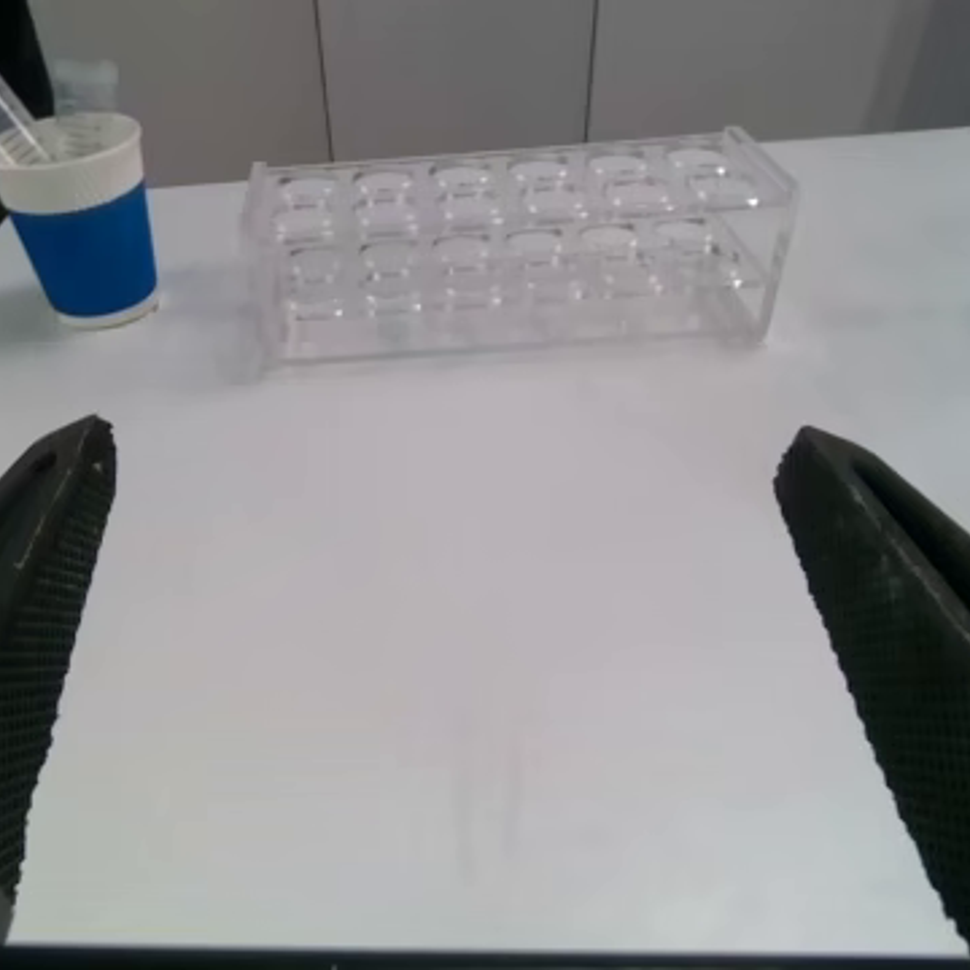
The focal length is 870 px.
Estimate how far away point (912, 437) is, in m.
0.347
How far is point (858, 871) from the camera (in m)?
0.219
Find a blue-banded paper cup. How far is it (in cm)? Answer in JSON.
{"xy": [71, 200], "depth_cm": 41.1}
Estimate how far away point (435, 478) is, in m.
0.350
